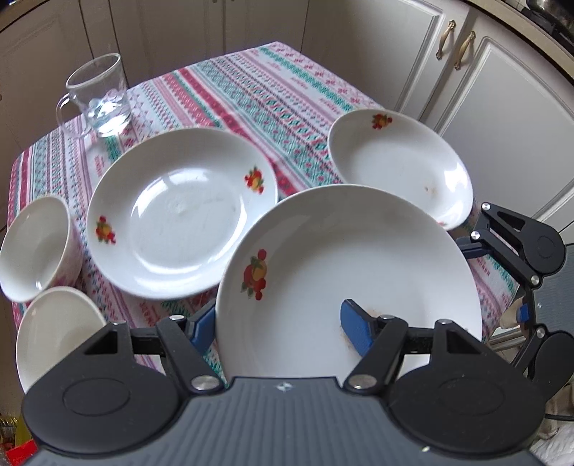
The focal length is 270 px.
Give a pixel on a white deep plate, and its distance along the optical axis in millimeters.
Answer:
(352, 258), 171 millimeters

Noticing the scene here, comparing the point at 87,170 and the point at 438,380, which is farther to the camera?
the point at 87,170

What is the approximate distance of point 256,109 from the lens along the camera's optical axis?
328 mm

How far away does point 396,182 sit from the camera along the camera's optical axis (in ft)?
0.936

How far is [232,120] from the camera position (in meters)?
0.314

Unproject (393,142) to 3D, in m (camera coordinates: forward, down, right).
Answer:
(0.314, -0.130, 0.143)

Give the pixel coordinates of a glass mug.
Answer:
(98, 96)

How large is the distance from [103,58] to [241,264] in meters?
0.351

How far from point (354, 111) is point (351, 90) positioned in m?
0.119

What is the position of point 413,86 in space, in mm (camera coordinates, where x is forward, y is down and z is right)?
(689, -503, 421)

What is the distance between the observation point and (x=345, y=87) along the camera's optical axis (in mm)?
373

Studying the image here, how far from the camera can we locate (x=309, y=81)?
37.3 centimetres

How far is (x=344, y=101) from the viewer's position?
0.354m

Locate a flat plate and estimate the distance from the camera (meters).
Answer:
(179, 214), 0.245 meters

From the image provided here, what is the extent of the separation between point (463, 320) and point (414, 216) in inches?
3.17

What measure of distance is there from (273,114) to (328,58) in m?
0.863

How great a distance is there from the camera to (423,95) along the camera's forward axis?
68.0 cm

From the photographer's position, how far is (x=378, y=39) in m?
0.678

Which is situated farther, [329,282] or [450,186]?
[450,186]
